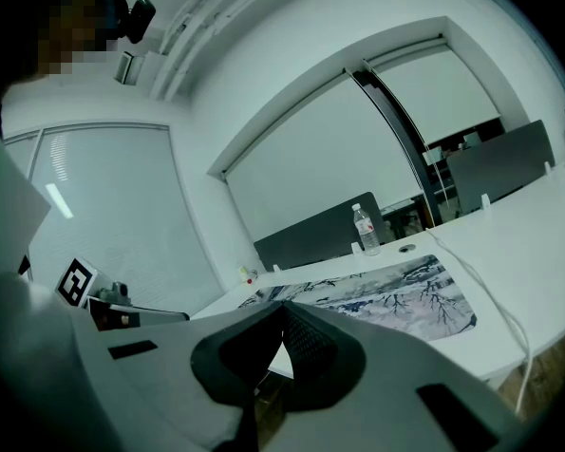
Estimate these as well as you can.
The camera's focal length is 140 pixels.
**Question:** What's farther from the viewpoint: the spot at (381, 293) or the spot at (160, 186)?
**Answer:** The spot at (160, 186)

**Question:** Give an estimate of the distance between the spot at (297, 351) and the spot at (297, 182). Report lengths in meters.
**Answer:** About 0.929 m

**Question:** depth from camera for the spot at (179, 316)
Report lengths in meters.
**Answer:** About 0.147 m

